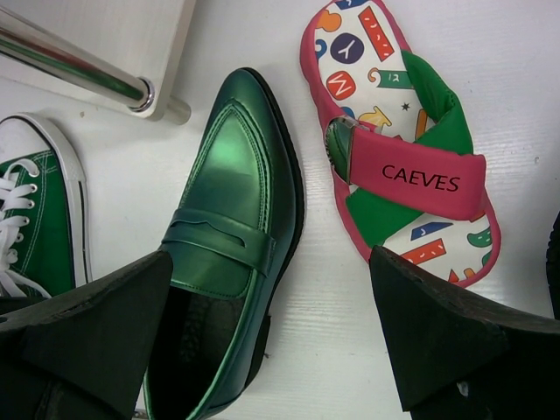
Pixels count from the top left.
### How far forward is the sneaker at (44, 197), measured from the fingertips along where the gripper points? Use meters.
0.162 meters

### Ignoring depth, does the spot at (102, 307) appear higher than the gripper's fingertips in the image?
No

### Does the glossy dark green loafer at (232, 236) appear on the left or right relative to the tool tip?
Left

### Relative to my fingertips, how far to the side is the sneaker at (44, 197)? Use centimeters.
24.2 centimeters to the left

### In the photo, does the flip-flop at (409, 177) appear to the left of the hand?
No

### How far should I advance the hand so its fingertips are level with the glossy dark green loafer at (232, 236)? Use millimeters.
79 millimeters

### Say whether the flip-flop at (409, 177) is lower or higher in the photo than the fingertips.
Higher

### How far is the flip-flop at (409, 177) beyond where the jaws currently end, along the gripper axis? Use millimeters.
76 millimeters

